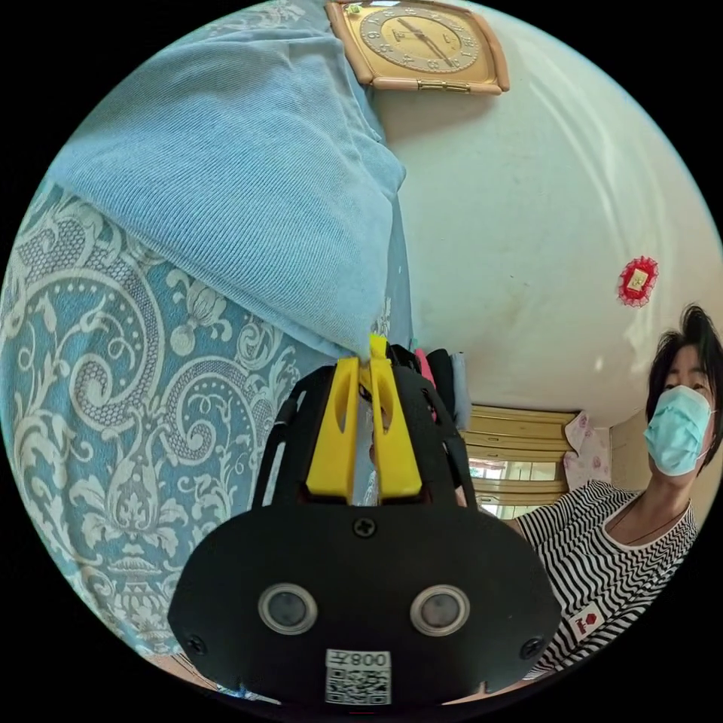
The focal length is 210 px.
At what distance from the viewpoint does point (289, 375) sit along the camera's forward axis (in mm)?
300

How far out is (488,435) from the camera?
2429 millimetres

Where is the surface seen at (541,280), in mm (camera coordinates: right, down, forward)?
(1056, -515, 940)

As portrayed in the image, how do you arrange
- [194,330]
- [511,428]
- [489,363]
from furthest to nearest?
[511,428]
[489,363]
[194,330]

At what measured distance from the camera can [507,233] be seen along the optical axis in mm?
794

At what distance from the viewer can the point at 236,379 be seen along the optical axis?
0.690 ft

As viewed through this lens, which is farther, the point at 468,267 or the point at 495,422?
the point at 495,422

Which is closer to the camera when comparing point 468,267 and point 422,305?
point 468,267

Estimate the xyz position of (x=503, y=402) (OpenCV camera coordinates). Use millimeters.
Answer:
(1869, 492, 2477)

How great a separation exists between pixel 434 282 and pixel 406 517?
4.462 ft

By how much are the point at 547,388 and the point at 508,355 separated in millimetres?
933

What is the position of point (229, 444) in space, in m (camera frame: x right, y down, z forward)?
(-0.153, 0.088, 0.199)

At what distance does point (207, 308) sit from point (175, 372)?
67 millimetres

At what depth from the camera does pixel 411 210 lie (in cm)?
85.1

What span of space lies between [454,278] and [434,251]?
22.7 centimetres

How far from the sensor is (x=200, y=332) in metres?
0.16

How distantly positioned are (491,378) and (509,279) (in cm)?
131.8

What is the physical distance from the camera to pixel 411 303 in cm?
142.1

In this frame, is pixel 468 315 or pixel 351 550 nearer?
pixel 351 550

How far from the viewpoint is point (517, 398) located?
231.0 cm

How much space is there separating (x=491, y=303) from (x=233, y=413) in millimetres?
1504

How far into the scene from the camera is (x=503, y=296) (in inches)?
45.11

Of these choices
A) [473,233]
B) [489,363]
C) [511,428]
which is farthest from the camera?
[511,428]
